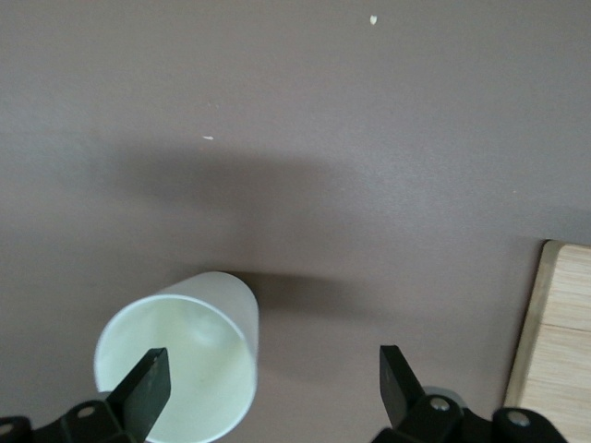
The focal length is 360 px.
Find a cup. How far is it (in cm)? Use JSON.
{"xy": [204, 317], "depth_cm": 24.1}
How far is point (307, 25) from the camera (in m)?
0.220
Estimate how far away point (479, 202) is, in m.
0.229
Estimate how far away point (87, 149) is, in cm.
23.4
